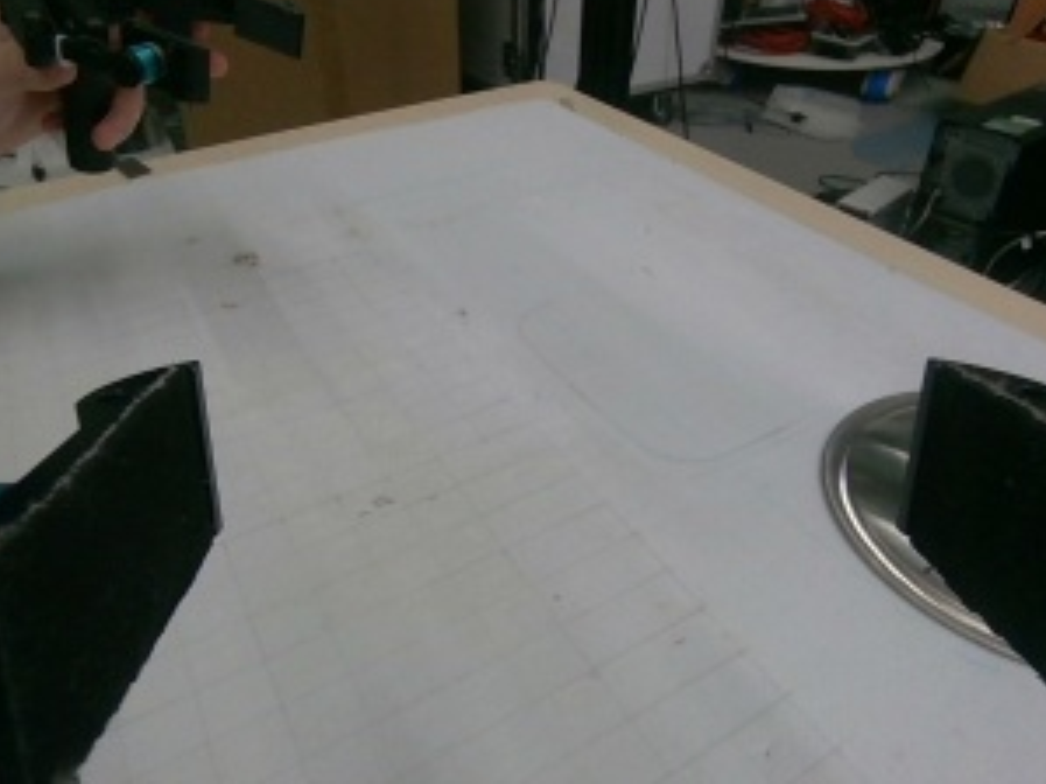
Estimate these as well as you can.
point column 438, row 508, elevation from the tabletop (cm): 0.0
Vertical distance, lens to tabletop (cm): 23.1
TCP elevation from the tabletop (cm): 15.9
